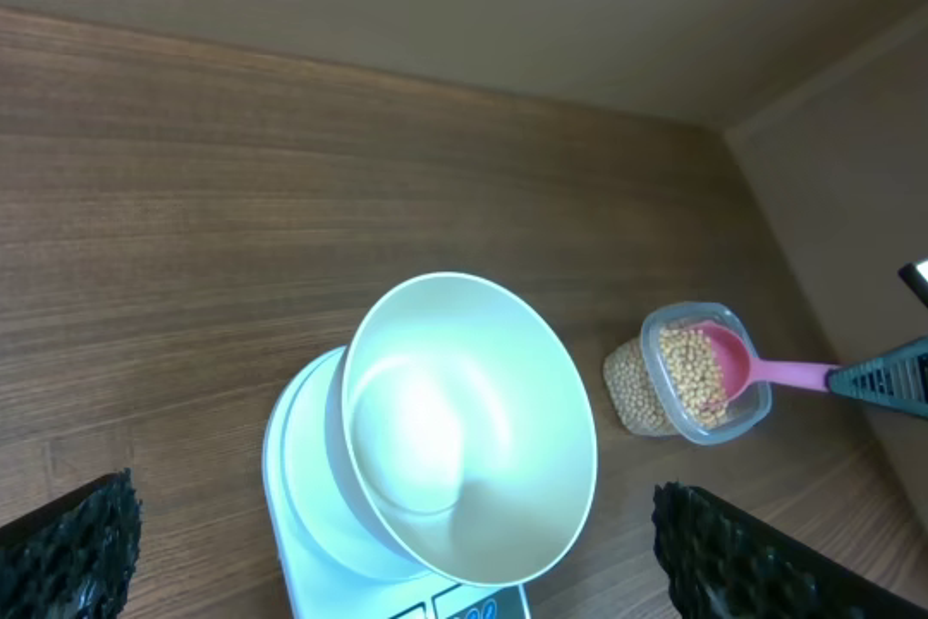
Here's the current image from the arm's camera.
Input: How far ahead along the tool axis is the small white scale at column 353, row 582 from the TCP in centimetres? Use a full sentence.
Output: In the pointing direction, the distance still to close between the jaws and the small white scale is 13.9 cm.
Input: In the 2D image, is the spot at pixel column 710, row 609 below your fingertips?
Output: Yes.
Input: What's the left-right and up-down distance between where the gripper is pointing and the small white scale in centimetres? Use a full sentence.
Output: The in-plane displacement between the gripper axis and the small white scale amounts to 3.1 cm left and 19.8 cm down.
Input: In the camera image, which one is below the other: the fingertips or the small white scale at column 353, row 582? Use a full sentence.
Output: In the camera image, the small white scale at column 353, row 582 is below the fingertips.
